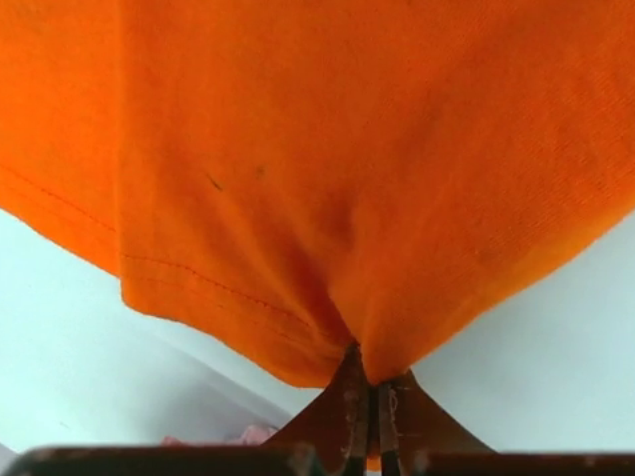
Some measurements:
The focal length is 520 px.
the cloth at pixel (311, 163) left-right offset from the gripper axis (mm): left by 14
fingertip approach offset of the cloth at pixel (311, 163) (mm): 16
